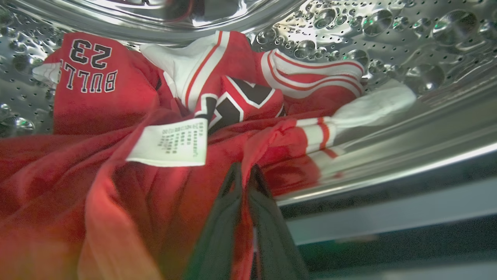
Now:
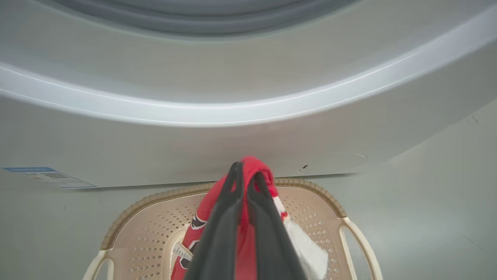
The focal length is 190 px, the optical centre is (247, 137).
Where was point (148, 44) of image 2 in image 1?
out of view
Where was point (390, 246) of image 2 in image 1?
out of view
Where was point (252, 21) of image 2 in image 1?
out of view
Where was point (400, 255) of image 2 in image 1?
out of view
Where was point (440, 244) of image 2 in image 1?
out of view
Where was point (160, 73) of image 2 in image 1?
out of view
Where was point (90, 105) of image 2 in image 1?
out of view
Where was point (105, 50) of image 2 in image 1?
out of view
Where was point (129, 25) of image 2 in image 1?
out of view
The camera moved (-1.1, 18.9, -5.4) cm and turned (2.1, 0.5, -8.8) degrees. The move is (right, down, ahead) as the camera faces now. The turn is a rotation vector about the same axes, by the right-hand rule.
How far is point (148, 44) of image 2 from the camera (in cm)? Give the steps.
Match in image 1: out of view, so can't triangulate
Estimated depth ≈ 11.8 cm
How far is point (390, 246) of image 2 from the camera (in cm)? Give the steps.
Match in image 1: out of view, so can't triangulate
Estimated depth ≈ 32.1 cm
